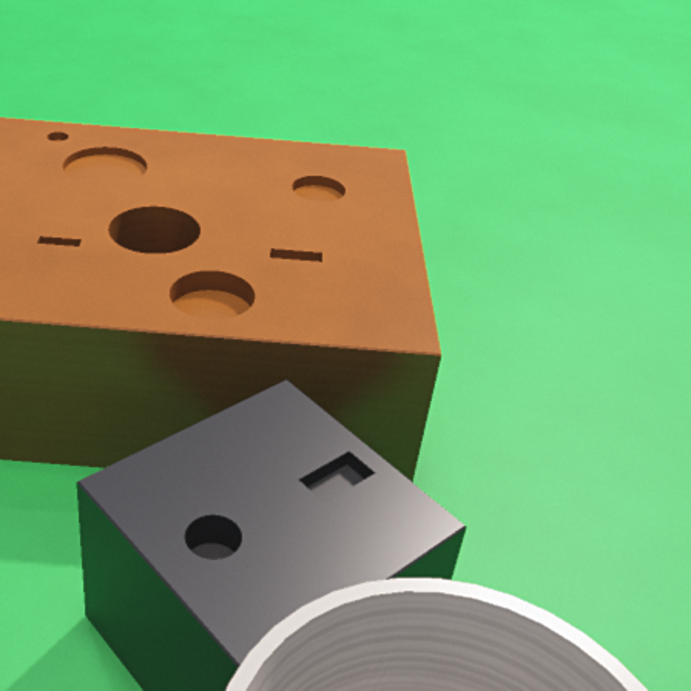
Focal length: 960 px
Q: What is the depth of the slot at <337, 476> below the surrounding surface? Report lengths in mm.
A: 5
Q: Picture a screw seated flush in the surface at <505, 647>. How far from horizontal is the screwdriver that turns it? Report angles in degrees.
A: 9
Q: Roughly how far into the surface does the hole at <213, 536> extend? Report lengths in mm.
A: 10
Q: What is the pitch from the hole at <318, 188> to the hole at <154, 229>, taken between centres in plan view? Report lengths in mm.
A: 67
